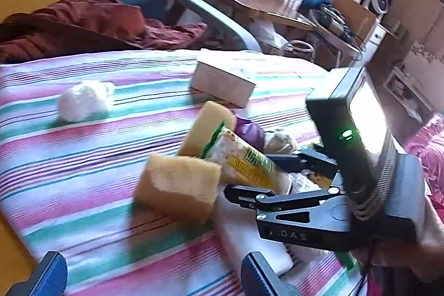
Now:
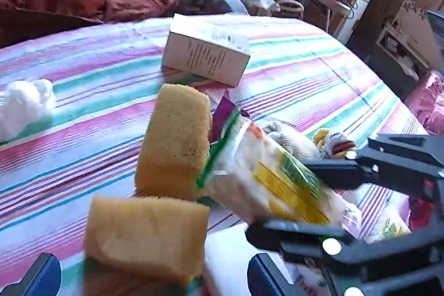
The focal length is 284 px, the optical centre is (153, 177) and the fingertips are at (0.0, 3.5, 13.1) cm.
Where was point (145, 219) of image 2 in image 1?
[182, 169]
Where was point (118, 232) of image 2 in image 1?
[164, 174]
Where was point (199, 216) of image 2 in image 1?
[214, 171]
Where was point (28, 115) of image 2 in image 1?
[95, 106]
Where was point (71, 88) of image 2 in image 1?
[122, 93]
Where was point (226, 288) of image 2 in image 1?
[229, 228]
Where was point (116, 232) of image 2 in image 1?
[163, 174]
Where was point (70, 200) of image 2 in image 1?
[124, 165]
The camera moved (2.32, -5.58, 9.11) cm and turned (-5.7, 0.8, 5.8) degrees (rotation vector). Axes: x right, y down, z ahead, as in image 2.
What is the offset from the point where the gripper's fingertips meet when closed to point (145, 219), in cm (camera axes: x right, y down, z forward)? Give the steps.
Same point in image 1: (182, 169)
Lens distortion: small
Corrected for the turn = (182, 169) rotated by (5.7, -0.8, -5.8) degrees = (176, 138)
Shift in y = 138 - 219 = -81 px
Pixels from centre = 138 - 177 = -39 px
Depth = (focal length * move down - pixels from centre * move ahead) / shift = (284 * (-5.58) - (-39) * 9.11) / (-81) = (-1584.72 - (-355.29)) / (-81) = -1229.43 / (-81) = 15.2 cm
Right of the camera = (x - centre x) * depth / focal length = (145 - 153) * 15.2 / 284 = -0.4 cm
Down from the camera = (y - centre y) * depth / focal length = (219 - 177) * 15.2 / 284 = 2.2 cm
From the fingertips = (right, down, depth) - fingertips = (-0.4, 2.2, 15.2) - (0.0, 3.5, 13.1) = (-0.4, -1.3, 2.1) cm
If I closed now, would that point be between the fingertips? no
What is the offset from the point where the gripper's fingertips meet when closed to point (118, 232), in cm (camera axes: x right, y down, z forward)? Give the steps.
Same point in image 1: (164, 174)
Lens distortion: small
Corrected for the turn = (164, 174) rotated by (5.7, -0.8, -5.8) degrees = (158, 145)
Shift in y = 145 - 232 = -87 px
Pixels from centre = 145 - 177 = -32 px
Depth = (focal length * move down - pixels from centre * move ahead) / shift = (284 * (-5.58) - (-32) * 9.11) / (-87) = (-1584.72 - (-291.52)) / (-87) = -1293.2 / (-87) = 14.9 cm
Right of the camera = (x - centre x) * depth / focal length = (118 - 153) * 14.9 / 284 = -1.8 cm
Down from the camera = (y - centre y) * depth / focal length = (232 - 177) * 14.9 / 284 = 2.9 cm
From the fingertips = (right, down, depth) - fingertips = (-1.8, 2.9, 14.9) - (0.0, 3.5, 13.1) = (-1.8, -0.6, 1.8) cm
If I closed now, would that point be between the fingertips? no
